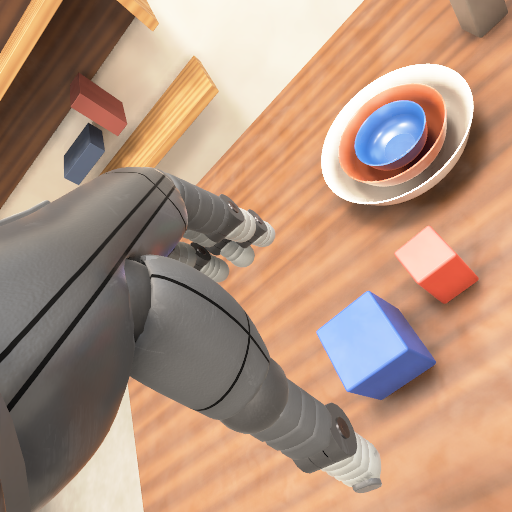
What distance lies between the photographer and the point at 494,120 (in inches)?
18.50

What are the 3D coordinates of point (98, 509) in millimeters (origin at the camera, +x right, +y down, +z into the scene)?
(-749, 1206, 1946)

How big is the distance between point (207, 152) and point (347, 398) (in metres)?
1.611

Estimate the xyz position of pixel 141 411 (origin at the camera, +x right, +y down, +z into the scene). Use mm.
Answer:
(-198, 269, 708)

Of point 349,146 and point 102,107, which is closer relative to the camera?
point 349,146

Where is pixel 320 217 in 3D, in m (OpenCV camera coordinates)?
(0.094, -0.056, 0.593)

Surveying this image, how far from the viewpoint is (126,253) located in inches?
3.09

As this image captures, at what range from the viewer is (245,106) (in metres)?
1.809

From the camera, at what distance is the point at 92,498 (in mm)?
2005

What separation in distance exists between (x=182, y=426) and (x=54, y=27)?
1366mm

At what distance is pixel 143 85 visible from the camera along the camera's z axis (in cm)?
160.9

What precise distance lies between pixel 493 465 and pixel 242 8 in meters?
1.637

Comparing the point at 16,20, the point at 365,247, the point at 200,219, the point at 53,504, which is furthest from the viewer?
the point at 53,504

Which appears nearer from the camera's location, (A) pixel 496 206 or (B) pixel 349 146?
(A) pixel 496 206

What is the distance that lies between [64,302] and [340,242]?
51.4 centimetres

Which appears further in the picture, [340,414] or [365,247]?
[365,247]

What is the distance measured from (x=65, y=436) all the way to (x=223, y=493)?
0.558m

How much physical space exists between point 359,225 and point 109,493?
199.5cm

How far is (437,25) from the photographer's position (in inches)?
22.64

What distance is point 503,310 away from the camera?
396 millimetres

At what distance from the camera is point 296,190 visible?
646mm

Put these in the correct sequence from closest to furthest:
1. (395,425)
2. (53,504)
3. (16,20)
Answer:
(395,425) → (16,20) → (53,504)

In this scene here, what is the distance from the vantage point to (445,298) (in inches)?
16.64
